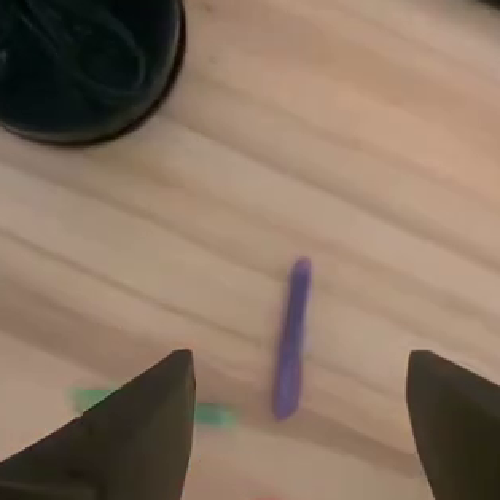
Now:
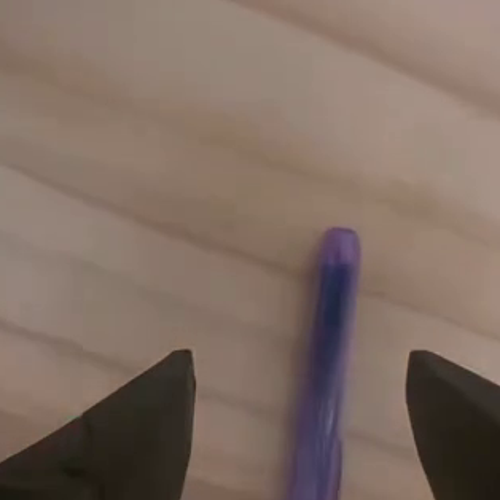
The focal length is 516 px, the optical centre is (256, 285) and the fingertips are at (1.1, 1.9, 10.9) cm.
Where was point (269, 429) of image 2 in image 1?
[264, 353]
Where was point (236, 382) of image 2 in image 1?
[246, 328]
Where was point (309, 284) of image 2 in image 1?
[285, 283]
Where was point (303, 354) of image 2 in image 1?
[282, 316]
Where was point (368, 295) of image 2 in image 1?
[318, 290]
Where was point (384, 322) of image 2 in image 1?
[324, 304]
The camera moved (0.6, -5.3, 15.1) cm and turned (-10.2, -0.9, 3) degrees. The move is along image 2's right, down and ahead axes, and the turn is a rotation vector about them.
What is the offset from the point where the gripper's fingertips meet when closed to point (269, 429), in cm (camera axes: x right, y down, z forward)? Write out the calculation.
Match in image 1: (264, 353)
Lens distortion: small
Corrected for the turn = (264, 353) rotated by (10.2, 0.9, -3) degrees = (273, 260)
Parallax in y = 260 - 429 = -169 px
Pixels from centre = 260 - 285 = -25 px
Depth = (focal length * move down - pixels from centre * move ahead) / parallax = (516 * (-5.3) - (-25) * 15.1) / (-169) = (-2734.8 - (-377.5)) / (-169) = -2357.3 / (-169) = 13.9 cm
Right of the camera = (x - centre x) * depth / focal length = (269 - 256) * 13.9 / 516 = 0.4 cm
Down from the camera = (y - centre y) * depth / focal length = (429 - 285) * 13.9 / 516 = 3.9 cm
From the fingertips = (right, down, depth) - fingertips = (0.4, 3.9, 13.9) - (1.1, 1.9, 10.9) = (-0.7, 2.0, 3.0) cm
Between the fingers? no
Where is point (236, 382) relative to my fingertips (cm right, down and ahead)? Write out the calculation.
Match in image 1: (246, 328)
Lens distortion: small
Corrected for the turn = (246, 328) rotated by (10.2, 0.9, -3) degrees = (254, 236)
Parallax in y = 236 - 382 = -146 px
Pixels from centre = 236 - 285 = -49 px
Depth = (focal length * move down - pixels from centre * move ahead) / parallax = (516 * (-5.3) - (-49) * 15.1) / (-146) = (-2734.8 - (-739.9)) / (-146) = -1994.9 / (-146) = 13.7 cm
Right of the camera = (x - centre x) * depth / focal length = (236 - 256) * 13.7 / 516 = -0.5 cm
Down from the camera = (y - centre y) * depth / focal length = (382 - 285) * 13.7 / 516 = 2.6 cm
From the fingertips = (right, down, depth) - fingertips = (-0.5, 2.6, 13.7) - (1.1, 1.9, 10.9) = (-1.6, 0.7, 2.8) cm
Between the fingers? no
